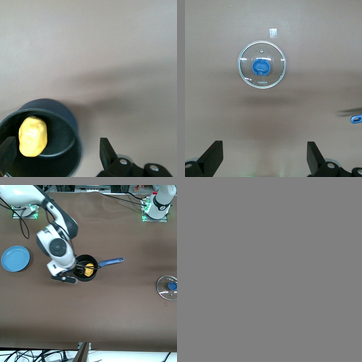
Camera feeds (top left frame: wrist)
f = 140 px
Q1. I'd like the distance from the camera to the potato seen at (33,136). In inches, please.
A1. 11.2

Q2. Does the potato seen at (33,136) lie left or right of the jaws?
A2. left

